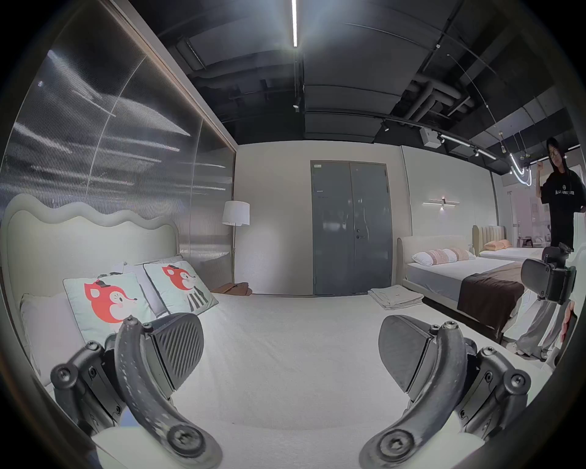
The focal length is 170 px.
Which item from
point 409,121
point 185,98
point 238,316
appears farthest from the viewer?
point 409,121

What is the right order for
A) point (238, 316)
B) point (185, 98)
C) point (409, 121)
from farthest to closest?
point (409, 121) > point (185, 98) > point (238, 316)

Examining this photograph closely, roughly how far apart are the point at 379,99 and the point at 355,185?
1508 mm

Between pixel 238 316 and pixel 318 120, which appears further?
pixel 318 120

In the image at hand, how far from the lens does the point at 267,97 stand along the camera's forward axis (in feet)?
8.950

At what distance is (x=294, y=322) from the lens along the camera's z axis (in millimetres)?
869

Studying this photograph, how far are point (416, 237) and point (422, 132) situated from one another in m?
2.429

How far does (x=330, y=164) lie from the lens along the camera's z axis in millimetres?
2875

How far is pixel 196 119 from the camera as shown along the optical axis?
162.2 centimetres

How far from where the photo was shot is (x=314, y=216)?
2860mm

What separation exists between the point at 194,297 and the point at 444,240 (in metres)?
3.832

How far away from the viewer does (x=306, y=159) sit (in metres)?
2.902

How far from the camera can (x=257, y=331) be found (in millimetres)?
759

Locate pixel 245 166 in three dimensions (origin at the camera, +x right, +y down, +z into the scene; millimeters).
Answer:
(-864, -1252, 2964)

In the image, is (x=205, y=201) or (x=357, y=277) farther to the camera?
(x=357, y=277)

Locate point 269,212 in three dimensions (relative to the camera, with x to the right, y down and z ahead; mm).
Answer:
(-397, -371, 2896)

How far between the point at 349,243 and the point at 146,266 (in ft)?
8.947

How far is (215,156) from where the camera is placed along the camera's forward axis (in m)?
2.246

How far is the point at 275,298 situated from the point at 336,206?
80.61 inches

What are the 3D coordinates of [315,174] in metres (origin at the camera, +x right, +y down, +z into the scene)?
(0.397, -1.039, 2.884)

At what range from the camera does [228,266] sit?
8.557 feet

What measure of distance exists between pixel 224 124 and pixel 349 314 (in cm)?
396.9

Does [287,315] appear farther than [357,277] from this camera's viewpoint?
No
